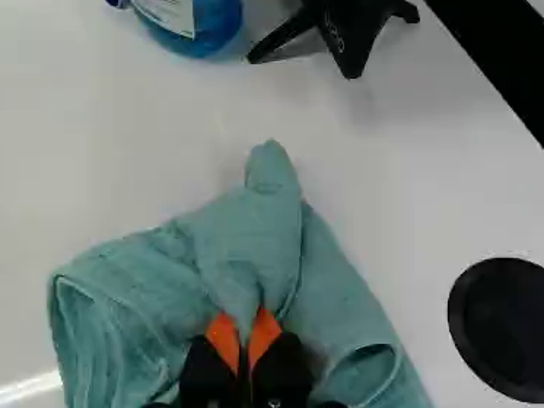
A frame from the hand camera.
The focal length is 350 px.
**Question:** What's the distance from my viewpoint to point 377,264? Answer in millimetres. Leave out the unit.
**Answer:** 229

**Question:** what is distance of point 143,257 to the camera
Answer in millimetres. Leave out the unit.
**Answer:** 181

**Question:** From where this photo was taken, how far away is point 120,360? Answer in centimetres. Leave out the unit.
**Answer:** 15.3

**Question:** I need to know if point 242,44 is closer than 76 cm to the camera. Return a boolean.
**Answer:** true

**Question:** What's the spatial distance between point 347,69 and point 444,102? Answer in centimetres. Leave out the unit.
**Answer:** 10.3

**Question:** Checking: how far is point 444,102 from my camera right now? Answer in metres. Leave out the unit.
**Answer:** 0.303

